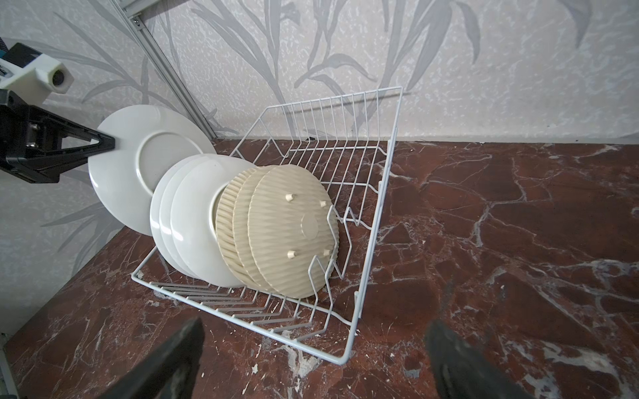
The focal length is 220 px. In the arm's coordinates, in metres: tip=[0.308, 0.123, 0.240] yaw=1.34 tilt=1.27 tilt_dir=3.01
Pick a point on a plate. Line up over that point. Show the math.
Plate: pixel (158, 137)
Where the gripper would land: below the image
Error right in the image: about -0.248 m
Error up in the image: about 0.272 m
Image right, in the arm's axes = (cos(yaw), sin(yaw)) = (cos(1.34), sin(1.34)) = (0.229, 0.973)
Image up, in the arm's axes = (-sin(yaw), cos(yaw)) = (-0.973, 0.229)
Move = error right * image right + error up * image up = -0.248 * (0.229, 0.973) + 0.272 * (-0.973, 0.229) = (-0.321, -0.179) m
New position = tip + move = (0.308, 0.123) + (-0.321, -0.179) = (-0.013, -0.056) m
Distance to move = sqrt((-0.321)^2 + (-0.179)^2) = 0.368 m
Lined up already (within 0.02 m)? 0.368 >= 0.02, so no
